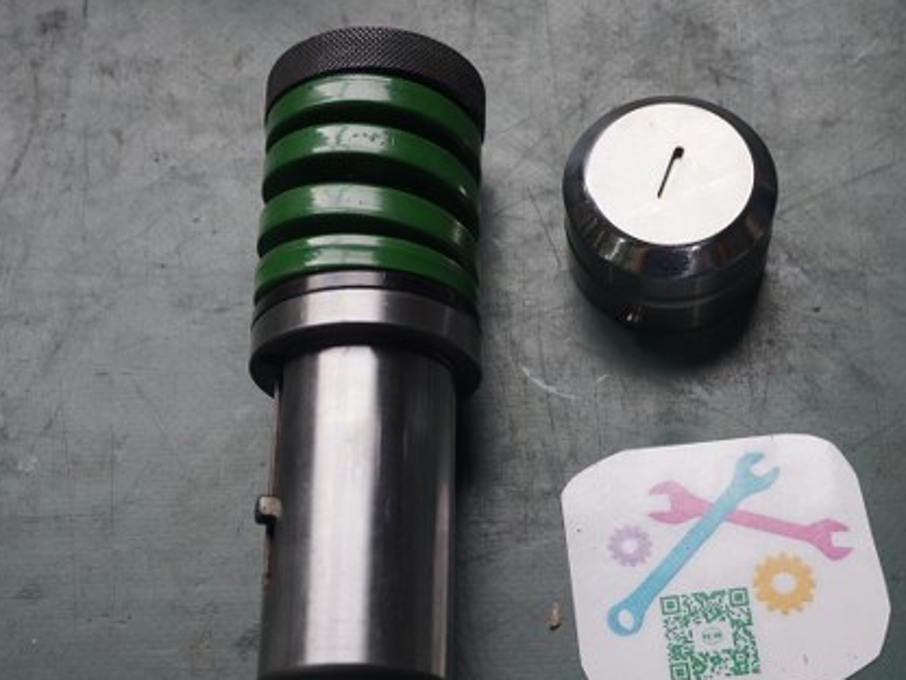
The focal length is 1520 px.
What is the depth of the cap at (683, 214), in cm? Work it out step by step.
Edge pixels: (670, 96), (670, 332)
Real span parallel to the image plane ≈ 5.8 cm
Span in pixels = 332 − 96 = 236 px
Depth = focal length × real span ÷ span in pixels = 1520 × 5.8 ÷ 236 = 37.4 cm
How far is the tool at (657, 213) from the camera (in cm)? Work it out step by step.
Edge pixels: (670, 96), (670, 332)
Real span parallel to the image plane ≈ 5.8 cm
Span in pixels = 332 − 96 = 236 px
Depth = focal length × real span ÷ span in pixels = 1520 × 5.8 ÷ 236 = 37.4 cm
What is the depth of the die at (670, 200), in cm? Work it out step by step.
Edge pixels: (670, 96), (670, 333)
Real span parallel to the image plane ≈ 5.8 cm
Span in pixels = 333 − 96 = 237 px
Depth = focal length × real span ÷ span in pixels = 1520 × 5.8 ÷ 237 = 37.2 cm
